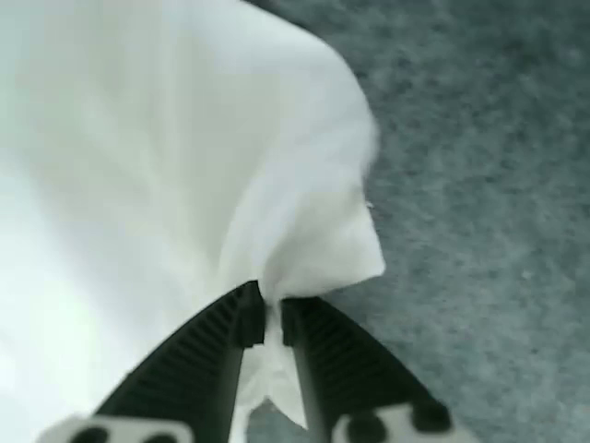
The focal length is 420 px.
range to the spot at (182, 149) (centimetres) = 13.6
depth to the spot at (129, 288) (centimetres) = 15.7
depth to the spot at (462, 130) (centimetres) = 13.5
